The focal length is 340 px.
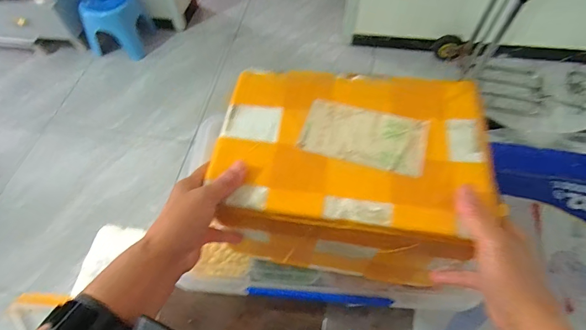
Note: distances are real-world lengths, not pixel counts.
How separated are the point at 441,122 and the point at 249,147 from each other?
8.33 inches

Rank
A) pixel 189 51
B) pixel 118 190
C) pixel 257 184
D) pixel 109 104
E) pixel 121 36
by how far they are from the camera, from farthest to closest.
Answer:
pixel 189 51 → pixel 121 36 → pixel 109 104 → pixel 118 190 → pixel 257 184

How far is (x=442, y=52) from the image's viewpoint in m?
1.92

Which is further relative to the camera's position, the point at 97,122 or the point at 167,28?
the point at 167,28

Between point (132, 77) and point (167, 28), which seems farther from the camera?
point (167, 28)

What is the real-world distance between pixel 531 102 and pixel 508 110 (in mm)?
111

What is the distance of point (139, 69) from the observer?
6.102 feet

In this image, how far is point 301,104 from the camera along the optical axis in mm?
404

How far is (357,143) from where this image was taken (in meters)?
0.37

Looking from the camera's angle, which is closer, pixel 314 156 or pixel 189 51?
pixel 314 156

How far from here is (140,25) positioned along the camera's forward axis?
205.6 cm

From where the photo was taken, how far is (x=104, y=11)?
1915 millimetres

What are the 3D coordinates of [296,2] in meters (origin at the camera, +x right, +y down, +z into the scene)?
(0.019, -1.122, 2.356)

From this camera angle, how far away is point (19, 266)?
1.45 metres

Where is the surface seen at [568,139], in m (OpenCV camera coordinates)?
(0.541, -0.051, 0.720)

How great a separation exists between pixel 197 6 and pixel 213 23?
0.484ft

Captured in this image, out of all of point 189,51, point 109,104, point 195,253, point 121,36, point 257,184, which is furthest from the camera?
point 189,51

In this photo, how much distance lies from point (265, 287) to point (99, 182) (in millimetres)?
1459

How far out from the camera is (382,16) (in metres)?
1.94

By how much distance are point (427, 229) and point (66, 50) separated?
2584 millimetres

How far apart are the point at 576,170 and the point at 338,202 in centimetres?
55.6

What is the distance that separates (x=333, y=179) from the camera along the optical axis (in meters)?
0.35

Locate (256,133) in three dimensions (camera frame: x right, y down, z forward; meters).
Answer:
(-0.043, -0.035, 0.383)
